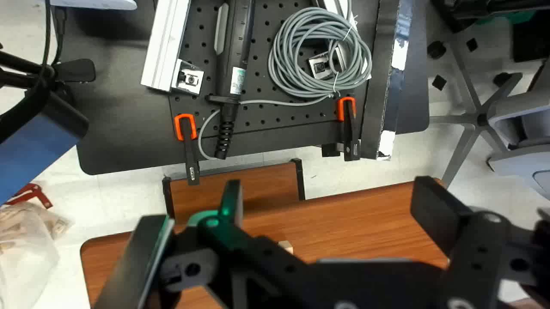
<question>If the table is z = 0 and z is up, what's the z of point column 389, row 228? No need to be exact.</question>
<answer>2 in</answer>
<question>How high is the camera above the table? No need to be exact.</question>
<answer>20 in</answer>
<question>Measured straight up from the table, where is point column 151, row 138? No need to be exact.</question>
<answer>0 in</answer>
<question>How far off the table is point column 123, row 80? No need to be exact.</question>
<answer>0 in</answer>
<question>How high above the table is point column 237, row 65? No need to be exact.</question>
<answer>2 in</answer>
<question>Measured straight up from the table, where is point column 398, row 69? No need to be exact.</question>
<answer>1 in</answer>
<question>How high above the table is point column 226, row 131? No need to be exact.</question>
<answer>1 in</answer>
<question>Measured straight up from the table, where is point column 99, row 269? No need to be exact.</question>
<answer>2 in</answer>
